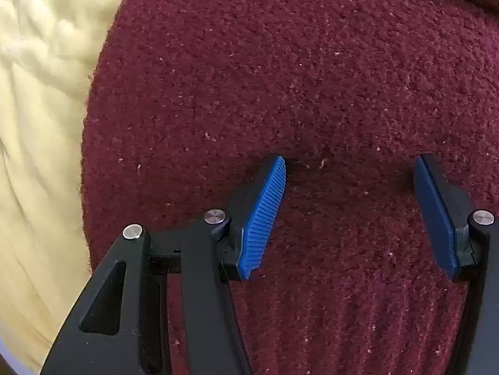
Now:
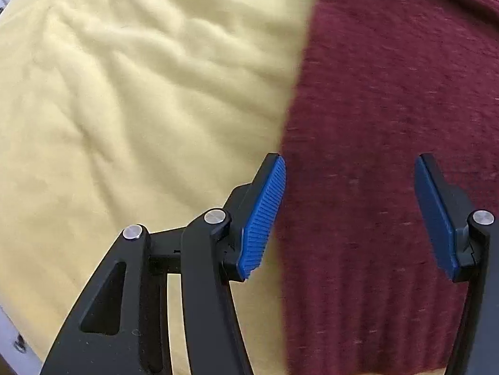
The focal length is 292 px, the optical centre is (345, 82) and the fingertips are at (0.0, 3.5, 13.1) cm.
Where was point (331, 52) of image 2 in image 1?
[125, 28]
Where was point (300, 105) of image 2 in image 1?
[93, 87]
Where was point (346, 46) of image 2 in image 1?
[140, 19]
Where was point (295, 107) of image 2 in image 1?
[90, 90]
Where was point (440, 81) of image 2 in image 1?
[244, 40]
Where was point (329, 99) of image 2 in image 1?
[113, 77]
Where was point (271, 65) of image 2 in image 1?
[92, 52]
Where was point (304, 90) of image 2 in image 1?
[97, 72]
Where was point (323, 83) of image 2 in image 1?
[111, 61]
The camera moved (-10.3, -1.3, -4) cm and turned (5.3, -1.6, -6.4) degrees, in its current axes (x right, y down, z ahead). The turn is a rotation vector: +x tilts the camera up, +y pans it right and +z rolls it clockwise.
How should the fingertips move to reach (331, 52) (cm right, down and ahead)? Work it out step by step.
Match in image 1: (125, 28)
Lens distortion: too large to triangulate
Depth ≈ 17.2 cm
Right of the camera = (x - centre x) × depth / focal length = (331 - 345) × 17.2 / 292 = -0.8 cm
Down from the camera = (y - centre y) × depth / focal length = (52 - 82) × 17.2 / 292 = -1.8 cm
Offset = (right, down, depth) - fingertips = (-0.8, -1.8, 17.2) - (0.0, 3.5, 13.1) = (-0.8, -5.3, 4.1) cm
Between the fingers? no
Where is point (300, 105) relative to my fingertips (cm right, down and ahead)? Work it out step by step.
Match in image 1: (93, 87)
Lens distortion: too large to triangulate
Depth ≈ 15.5 cm
Right of the camera = (x - centre x) × depth / focal length = (300 - 345) × 15.5 / 292 = -2.4 cm
Down from the camera = (y - centre y) × depth / focal length = (105 - 82) × 15.5 / 292 = 1.2 cm
Offset = (right, down, depth) - fingertips = (-2.4, 1.2, 15.5) - (0.0, 3.5, 13.1) = (-2.4, -2.3, 2.4) cm
Between the fingers? no
